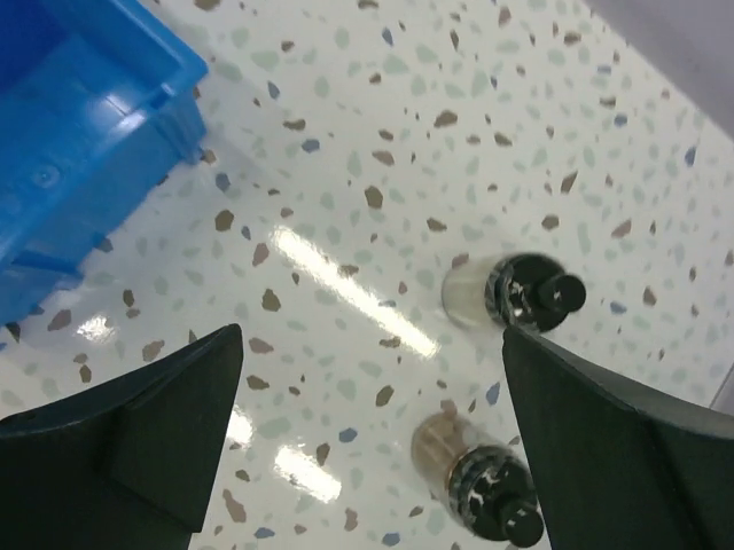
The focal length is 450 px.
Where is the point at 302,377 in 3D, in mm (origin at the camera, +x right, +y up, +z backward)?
(-63, -81, -384)

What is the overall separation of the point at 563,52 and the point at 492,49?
77mm

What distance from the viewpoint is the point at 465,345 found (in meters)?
0.41

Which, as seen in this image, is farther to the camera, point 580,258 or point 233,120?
point 580,258

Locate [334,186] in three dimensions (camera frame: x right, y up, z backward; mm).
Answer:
(-37, 84, -396)

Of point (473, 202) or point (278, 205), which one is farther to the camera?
point (473, 202)

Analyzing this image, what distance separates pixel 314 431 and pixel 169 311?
157 mm

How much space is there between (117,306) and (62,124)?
0.15 metres

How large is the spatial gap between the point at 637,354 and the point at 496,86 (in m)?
0.30

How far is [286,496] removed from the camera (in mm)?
377

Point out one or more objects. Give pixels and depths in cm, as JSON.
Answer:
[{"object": "pale bottle", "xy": [522, 295], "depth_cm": 30.2}]

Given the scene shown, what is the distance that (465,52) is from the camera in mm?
426

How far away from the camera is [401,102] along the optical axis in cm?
41.2

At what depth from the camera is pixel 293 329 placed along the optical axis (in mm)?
384

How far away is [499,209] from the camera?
1.396 feet

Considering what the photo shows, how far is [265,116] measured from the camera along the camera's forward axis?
1.272 feet

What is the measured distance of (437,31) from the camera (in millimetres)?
421

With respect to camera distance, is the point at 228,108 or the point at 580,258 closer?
the point at 228,108
